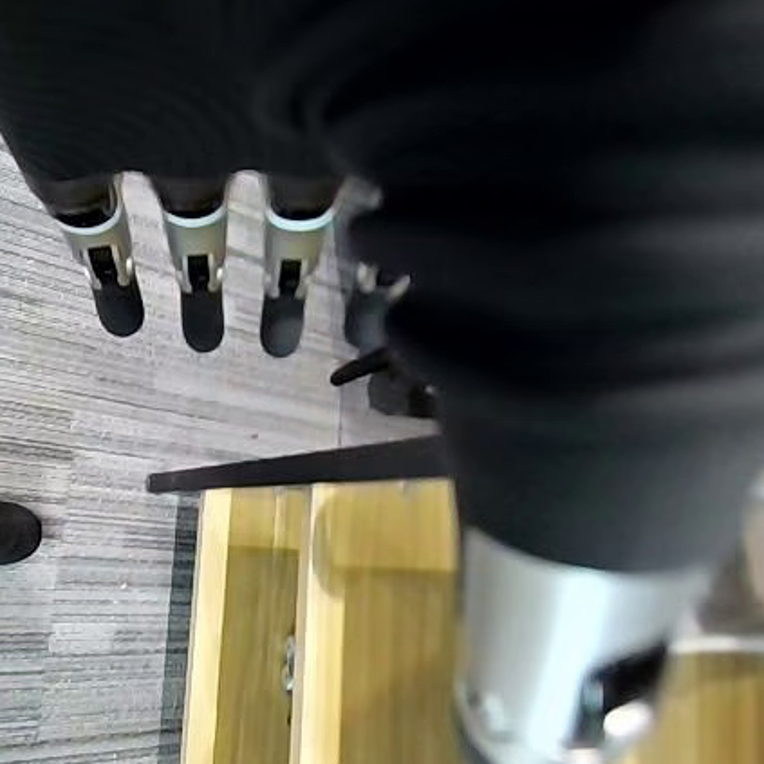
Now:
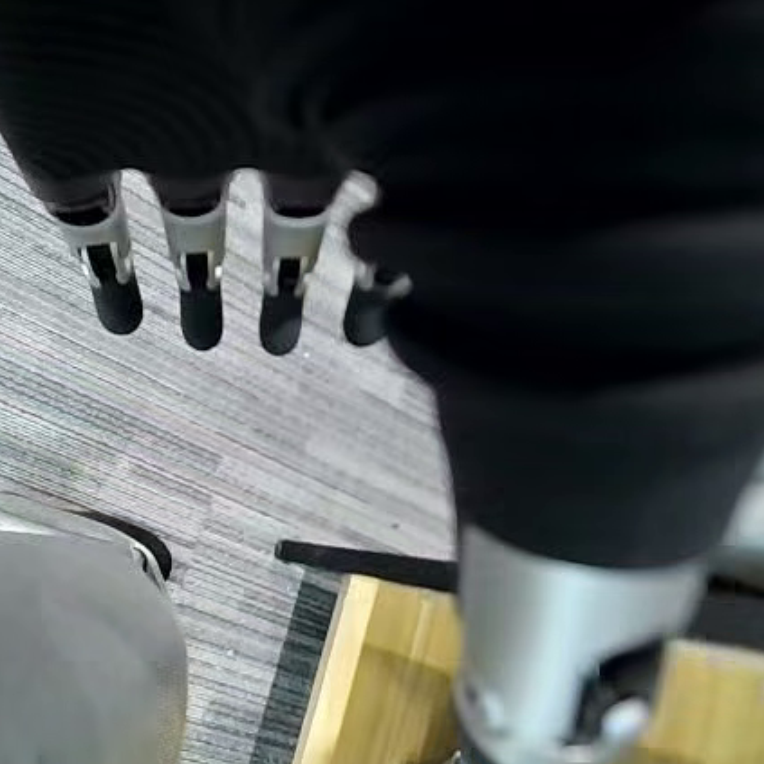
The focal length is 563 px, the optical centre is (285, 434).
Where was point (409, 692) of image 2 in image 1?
[279, 576]
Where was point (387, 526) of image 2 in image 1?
[247, 438]
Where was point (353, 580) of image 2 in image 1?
[208, 494]
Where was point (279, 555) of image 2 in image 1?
[150, 489]
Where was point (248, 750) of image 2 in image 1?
[160, 663]
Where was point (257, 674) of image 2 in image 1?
[153, 597]
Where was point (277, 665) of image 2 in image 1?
[170, 585]
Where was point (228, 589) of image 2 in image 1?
[108, 531]
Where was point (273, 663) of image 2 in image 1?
[167, 584]
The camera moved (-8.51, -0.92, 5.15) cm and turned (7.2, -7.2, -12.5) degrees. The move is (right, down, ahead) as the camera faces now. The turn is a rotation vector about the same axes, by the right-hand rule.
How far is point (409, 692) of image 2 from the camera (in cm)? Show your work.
Same point in image 1: (279, 576)
Lens distortion: small
Without the rotation = (279, 576) rotated by (-7.2, 7.2, 12.5) degrees = (311, 657)
Parallax in x = 311 - 409 = -98 px
Pixels from centre = 311 - 285 = 26 px
Depth = (focal length × move right - pixels from centre × move ahead) / parallax = (563 × (-8.51) - 26 × 5.15) / (-98) = (-4791.13 - 133.9) / (-98) = -4925.03 / (-98) = 50.3 cm
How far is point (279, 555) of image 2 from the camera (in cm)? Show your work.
Same point in image 1: (150, 489)
Lens distortion: small
Without the rotation = (150, 489) rotated by (-7.2, 7.2, 12.5) degrees = (205, 536)
Parallax in x = 205 - 279 = -74 px
Pixels from centre = 205 - 285 = -80 px
Depth = (focal length × move right - pixels from centre × move ahead) / parallax = (563 × (-8.51) - (-80) × 5.15) / (-74) = (-4791.13 - (-412)) / (-74) = -4379.13 / (-74) = 59.2 cm
